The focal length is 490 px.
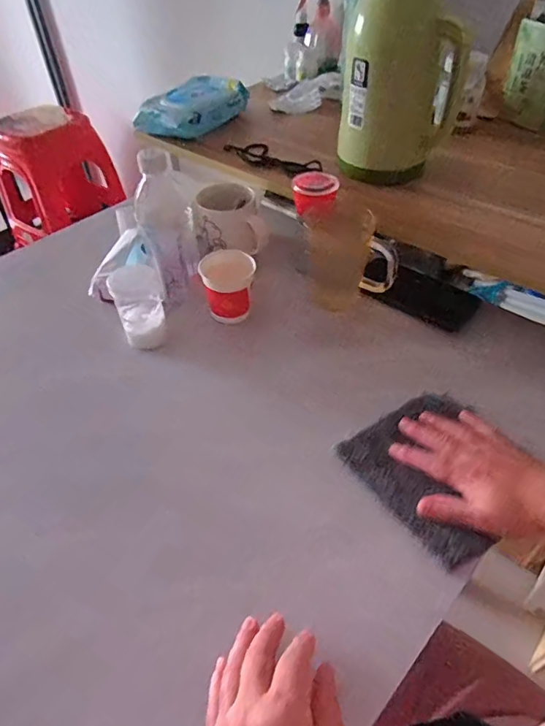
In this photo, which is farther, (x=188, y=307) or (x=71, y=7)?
(x=71, y=7)

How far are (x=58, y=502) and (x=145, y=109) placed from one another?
700 mm

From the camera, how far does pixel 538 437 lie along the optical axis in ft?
2.508

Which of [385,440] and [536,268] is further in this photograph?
[536,268]

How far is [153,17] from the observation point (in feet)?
4.973

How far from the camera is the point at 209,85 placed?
3.004 feet

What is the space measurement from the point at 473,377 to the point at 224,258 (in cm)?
44.6

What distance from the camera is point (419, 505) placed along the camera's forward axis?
1.429 ft

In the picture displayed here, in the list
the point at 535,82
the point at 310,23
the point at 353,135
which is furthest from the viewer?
the point at 310,23

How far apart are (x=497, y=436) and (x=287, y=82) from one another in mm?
980

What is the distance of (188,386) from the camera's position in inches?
22.58

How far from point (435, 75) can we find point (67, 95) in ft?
5.470

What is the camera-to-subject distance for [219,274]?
60.1cm

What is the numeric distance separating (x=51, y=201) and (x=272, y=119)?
1.191m

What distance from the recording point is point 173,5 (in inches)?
57.58

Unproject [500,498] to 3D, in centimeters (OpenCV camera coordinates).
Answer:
(19.5, 11.5, 41.7)

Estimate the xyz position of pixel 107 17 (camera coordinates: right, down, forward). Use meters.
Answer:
(-0.538, -1.130, 1.600)

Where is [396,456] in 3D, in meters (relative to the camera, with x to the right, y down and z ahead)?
(0.120, 0.090, 0.474)

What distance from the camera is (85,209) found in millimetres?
1884

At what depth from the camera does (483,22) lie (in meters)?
0.911

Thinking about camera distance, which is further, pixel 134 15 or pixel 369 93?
pixel 134 15

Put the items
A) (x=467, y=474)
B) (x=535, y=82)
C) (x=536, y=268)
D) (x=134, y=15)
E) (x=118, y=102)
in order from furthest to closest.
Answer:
(x=118, y=102), (x=134, y=15), (x=535, y=82), (x=536, y=268), (x=467, y=474)

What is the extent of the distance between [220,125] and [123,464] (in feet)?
2.265
